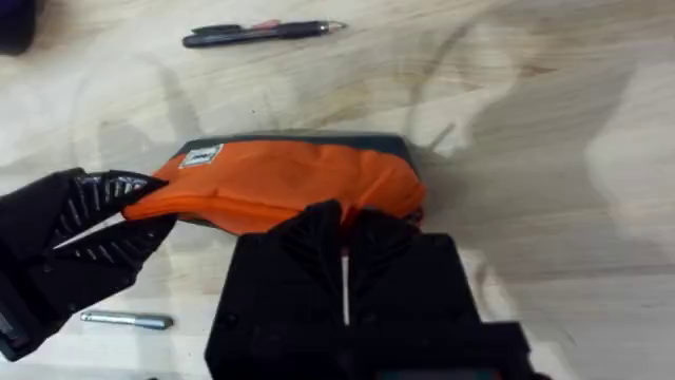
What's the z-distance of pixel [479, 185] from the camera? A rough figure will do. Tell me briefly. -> I'd say 11 inches.
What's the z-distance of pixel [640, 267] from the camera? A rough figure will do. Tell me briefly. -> I'd say 10 inches.
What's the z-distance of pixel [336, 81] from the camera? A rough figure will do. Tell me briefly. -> I'd say 11 inches.
